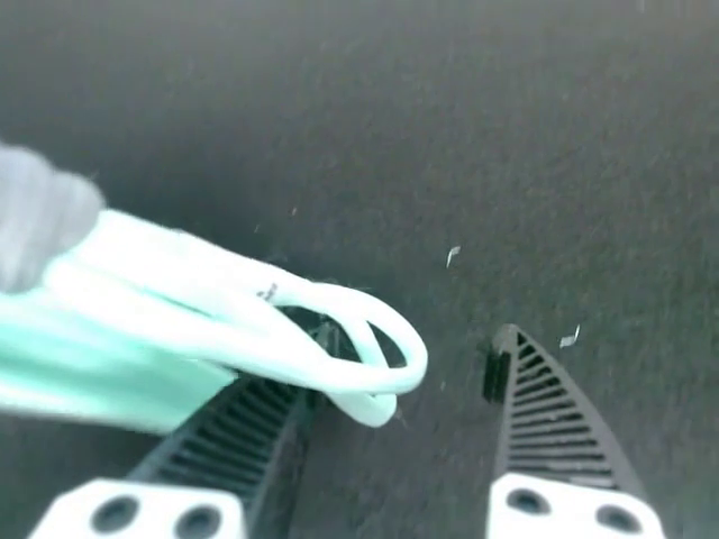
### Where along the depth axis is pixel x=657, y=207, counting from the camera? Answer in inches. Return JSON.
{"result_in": 9.1}

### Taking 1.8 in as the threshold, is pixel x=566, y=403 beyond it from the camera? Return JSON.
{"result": true}

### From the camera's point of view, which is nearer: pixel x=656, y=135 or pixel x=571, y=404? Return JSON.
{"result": "pixel x=571, y=404"}

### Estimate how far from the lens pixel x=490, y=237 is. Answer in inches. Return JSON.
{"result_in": 9.0}

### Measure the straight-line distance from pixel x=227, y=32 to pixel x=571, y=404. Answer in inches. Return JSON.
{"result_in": 11.3}

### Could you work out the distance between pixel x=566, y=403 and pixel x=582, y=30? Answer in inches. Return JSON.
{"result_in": 10.0}

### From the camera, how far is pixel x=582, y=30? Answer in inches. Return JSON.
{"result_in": 11.1}

